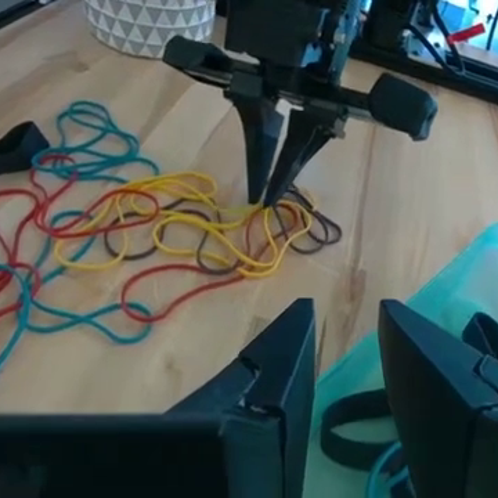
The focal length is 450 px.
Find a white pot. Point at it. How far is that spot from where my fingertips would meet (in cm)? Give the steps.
Where the fingertips would meet: pixel (358, 323), depth ≈ 10.9 cm
White pot: pixel (133, 25), depth ≈ 42.2 cm
Forward = object depth − fingertip depth = 42.2 − 10.9 = 31.3 cm
Right of the fingertips ≈ -18.1 cm
Down from the fingertips ≈ -22.6 cm
Distance = √(forward² + right² + down²) = √(31.3² + (-18.1)² + (-22.6)²) = 42.6 cm
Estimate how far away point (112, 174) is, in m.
0.329
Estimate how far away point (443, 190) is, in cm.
41.6
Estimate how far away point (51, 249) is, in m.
0.274
